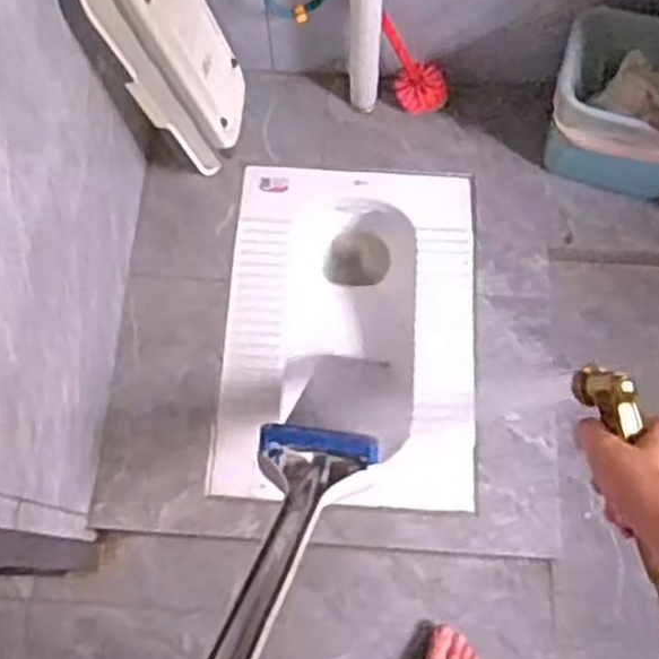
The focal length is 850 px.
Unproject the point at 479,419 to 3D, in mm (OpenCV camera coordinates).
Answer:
(237, 134, 1389)

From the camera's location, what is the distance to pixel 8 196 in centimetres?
92.1

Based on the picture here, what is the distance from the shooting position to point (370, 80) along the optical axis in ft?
4.788

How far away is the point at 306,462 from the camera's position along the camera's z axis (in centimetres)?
110.4

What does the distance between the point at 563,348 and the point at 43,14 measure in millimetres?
971

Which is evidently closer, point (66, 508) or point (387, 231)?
point (66, 508)

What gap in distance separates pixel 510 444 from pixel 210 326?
0.517m

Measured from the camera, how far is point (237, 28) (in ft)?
4.709

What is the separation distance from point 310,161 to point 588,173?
497 mm

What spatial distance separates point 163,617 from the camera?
4.689 feet

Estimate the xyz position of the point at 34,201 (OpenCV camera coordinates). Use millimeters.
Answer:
(-349, -154, 1002)

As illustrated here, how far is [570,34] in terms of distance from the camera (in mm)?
1269

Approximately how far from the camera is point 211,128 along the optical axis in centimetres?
132.3

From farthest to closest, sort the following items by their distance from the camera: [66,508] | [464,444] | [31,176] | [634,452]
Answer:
[464,444]
[66,508]
[31,176]
[634,452]

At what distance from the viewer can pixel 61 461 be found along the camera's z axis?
120.6cm

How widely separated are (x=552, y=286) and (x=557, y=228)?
102mm

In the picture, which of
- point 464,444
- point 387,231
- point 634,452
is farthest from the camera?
point 387,231

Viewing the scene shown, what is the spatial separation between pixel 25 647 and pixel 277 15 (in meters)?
1.047

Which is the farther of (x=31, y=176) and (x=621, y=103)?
(x=621, y=103)

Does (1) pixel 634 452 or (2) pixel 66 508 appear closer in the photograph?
(1) pixel 634 452

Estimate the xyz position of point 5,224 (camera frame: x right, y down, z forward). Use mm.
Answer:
(-351, -116, 919)

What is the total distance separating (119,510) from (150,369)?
214 millimetres

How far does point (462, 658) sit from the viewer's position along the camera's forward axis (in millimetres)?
1344
